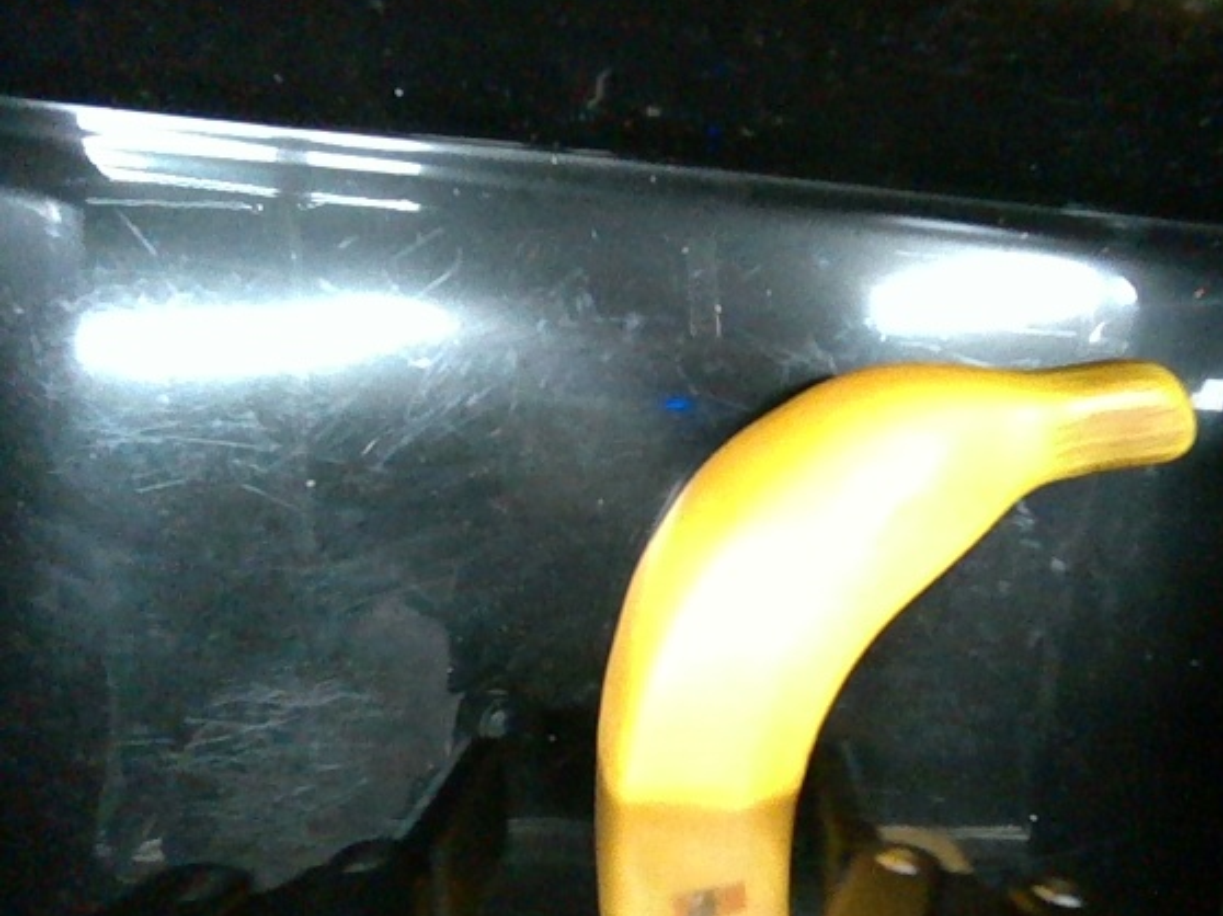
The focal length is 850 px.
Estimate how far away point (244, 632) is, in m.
0.164
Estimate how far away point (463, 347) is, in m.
0.156
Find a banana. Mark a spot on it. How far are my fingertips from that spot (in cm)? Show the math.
Where the fingertips would meet: pixel (654, 810), depth: about 16.4 cm
Banana: pixel (816, 524), depth: about 11.8 cm
Ahead = object depth - fingertip depth = 11.8 - 16.4 = -4.6 cm
Right of the fingertips: about 2.5 cm
Down from the fingertips: about -5.7 cm
Straight-line distance = sqrt(ahead^2 + right^2 + down^2) = sqrt((-4.6)^2 + 2.5^2 + (-5.7)^2) = 7.7 cm
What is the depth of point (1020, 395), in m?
0.130
